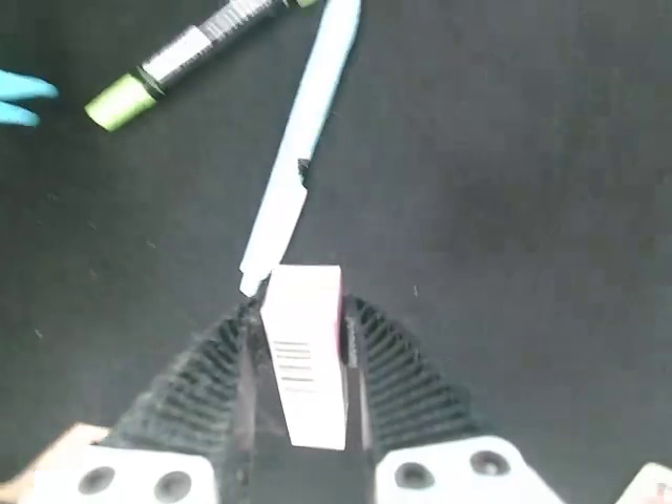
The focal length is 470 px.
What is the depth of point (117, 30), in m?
0.208
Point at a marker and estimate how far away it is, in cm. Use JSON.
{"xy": [180, 58], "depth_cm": 20.9}
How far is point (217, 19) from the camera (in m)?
0.209
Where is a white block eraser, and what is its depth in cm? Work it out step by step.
Location: (306, 358)
Endpoints: (272, 358), (340, 356)
Size in pixels = √((340 − 272)² + (358 − 356)²) = 68 px
True size ≈ 1.7 cm
Depth = focal length × true size / size in pixels = 470 × 1.7 / 68 = 11.8 cm
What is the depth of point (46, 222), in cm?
22.3
